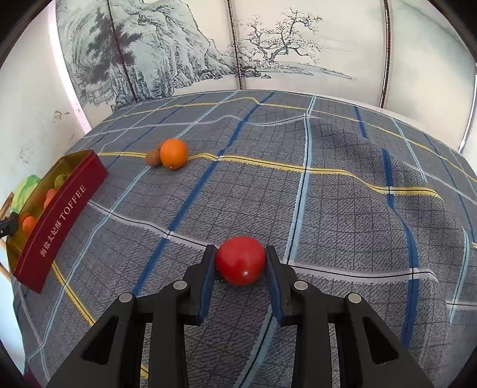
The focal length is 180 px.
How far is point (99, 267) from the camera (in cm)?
13.5
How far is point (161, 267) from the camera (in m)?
0.134
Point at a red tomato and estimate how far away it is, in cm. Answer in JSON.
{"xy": [240, 264], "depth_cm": 10.1}
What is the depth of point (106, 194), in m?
0.210
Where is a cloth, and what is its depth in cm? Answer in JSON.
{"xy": [343, 167], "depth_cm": 18.7}
